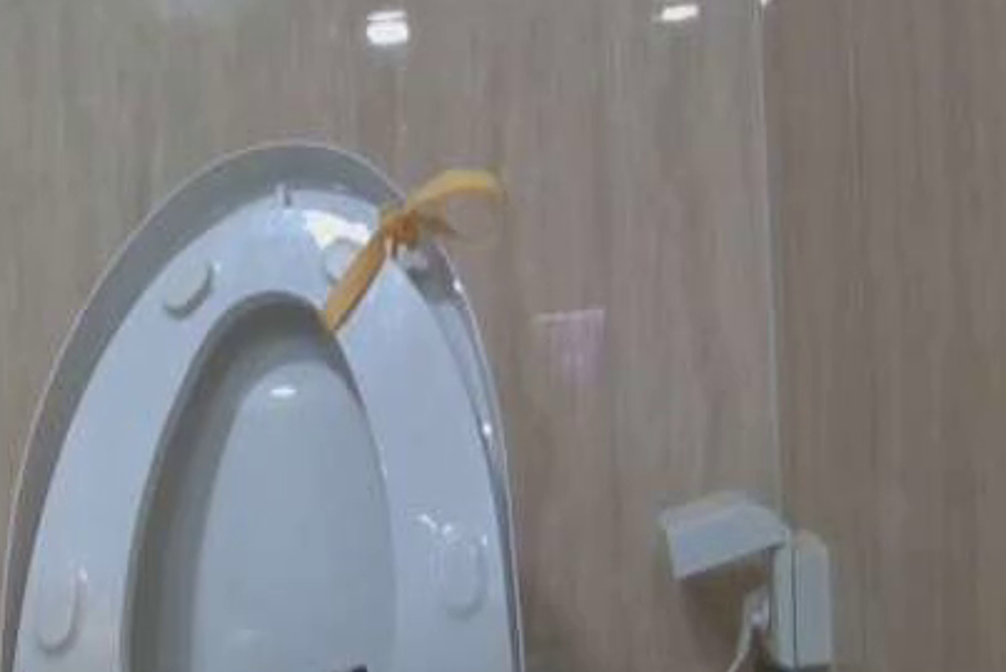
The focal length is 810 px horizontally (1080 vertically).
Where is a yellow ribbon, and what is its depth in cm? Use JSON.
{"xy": [403, 223], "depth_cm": 65.5}
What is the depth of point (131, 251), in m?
0.674
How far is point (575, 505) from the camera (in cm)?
97.7
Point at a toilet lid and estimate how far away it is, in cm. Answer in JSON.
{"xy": [263, 498], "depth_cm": 67.0}
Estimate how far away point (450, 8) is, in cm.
94.4
